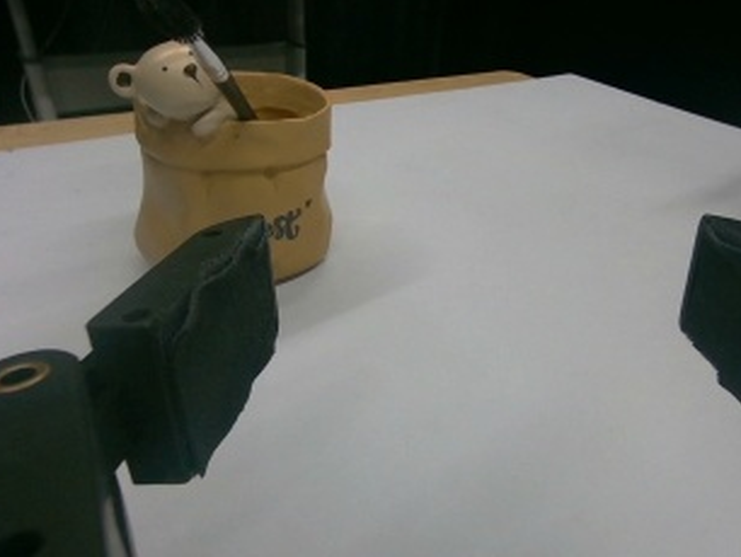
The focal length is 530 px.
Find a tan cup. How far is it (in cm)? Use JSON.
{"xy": [245, 173], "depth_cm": 20.1}
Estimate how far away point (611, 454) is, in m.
0.183
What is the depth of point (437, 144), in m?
0.417
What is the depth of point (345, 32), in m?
2.315
